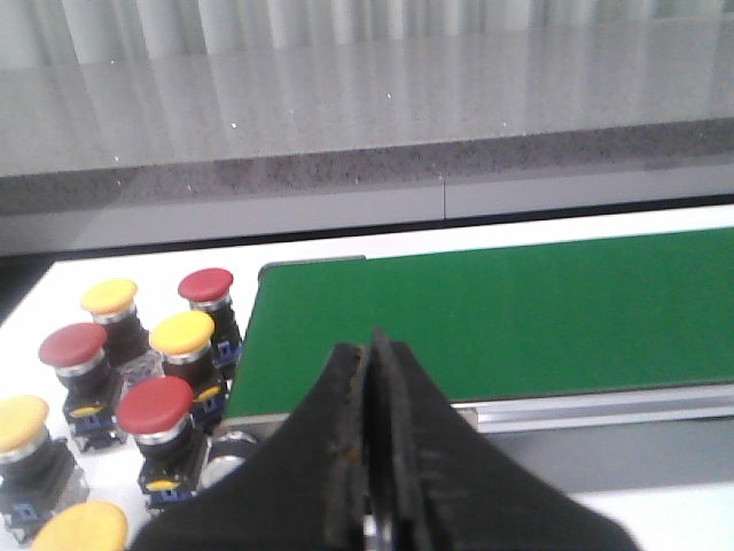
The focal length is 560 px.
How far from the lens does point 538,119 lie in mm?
574

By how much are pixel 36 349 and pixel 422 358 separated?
342 millimetres

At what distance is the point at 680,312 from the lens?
32.8 centimetres

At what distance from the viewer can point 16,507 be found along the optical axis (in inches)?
11.64

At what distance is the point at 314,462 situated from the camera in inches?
2.83

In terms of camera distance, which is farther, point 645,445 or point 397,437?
point 645,445

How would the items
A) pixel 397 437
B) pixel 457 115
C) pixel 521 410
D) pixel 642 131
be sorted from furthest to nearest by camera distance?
pixel 457 115 > pixel 642 131 > pixel 521 410 > pixel 397 437

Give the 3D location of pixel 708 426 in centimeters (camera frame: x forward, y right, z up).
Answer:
(28.9, 17.4, -9.0)

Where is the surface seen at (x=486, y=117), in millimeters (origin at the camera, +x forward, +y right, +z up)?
(596, 126, 140)

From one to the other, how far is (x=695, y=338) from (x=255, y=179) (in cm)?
39.9

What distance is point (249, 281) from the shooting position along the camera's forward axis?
1.737 ft

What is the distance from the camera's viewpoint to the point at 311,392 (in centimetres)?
9.6

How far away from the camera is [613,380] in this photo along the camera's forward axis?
28.5 cm

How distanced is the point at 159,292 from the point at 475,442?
0.495m

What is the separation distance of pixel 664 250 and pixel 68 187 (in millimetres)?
528

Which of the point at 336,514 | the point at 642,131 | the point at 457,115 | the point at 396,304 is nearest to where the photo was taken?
the point at 336,514

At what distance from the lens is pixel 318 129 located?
606 mm

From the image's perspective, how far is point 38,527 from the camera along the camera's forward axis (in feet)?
0.985

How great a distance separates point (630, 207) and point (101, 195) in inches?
21.32

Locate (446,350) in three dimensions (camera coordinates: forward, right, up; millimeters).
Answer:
(316, 44, -56)

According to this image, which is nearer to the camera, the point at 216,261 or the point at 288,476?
the point at 288,476

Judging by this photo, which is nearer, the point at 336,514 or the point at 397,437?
the point at 336,514

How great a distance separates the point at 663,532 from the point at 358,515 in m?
0.287
